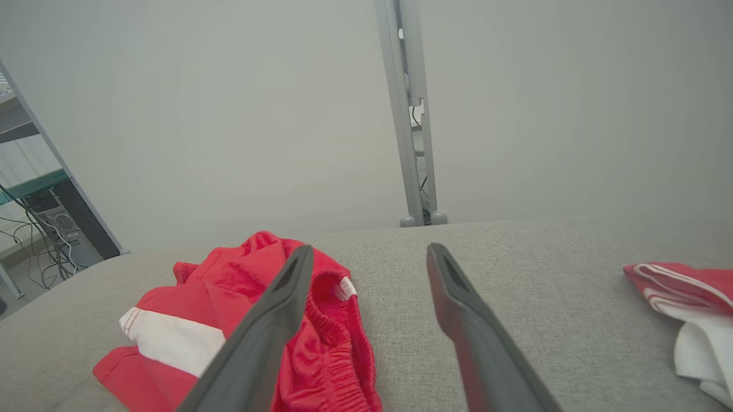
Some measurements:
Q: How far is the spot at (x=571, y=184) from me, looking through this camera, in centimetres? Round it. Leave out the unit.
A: 59
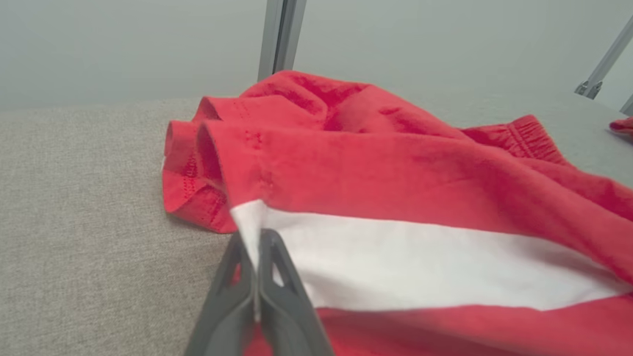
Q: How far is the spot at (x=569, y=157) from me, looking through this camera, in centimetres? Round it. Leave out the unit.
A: 34
